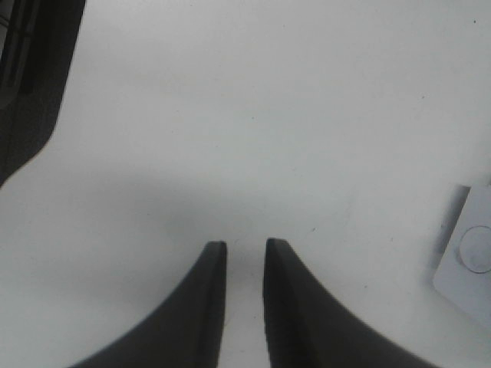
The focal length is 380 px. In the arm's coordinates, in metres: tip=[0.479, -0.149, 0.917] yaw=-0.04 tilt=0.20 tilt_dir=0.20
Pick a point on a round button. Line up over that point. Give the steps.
Round button: at (474, 249)
Spot straight below the gripper: (196, 143)
Error right in the image ≈ 0.213 m
Error up in the image ≈ -0.085 m
Image right, in the arm's axes = (cos(yaw), sin(yaw)) = (cos(-0.04), sin(-0.04)) = (0.999, -0.040)
Image up, in the arm's axes = (-sin(yaw), cos(yaw)) = (0.040, 0.999)
Move = error right * image right + error up * image up = 0.213 * (0.999, -0.040) + (-0.085) * (0.040, 0.999) = (0.209, -0.093) m
Goal = tip + move = (0.479, -0.149) + (0.209, -0.093) = (0.688, -0.242) m
Length of the move = sqrt(0.209^2 + (-0.093)^2) = 0.229 m
Lined up already (within 0.02 m)? 0.229 >= 0.02, so no
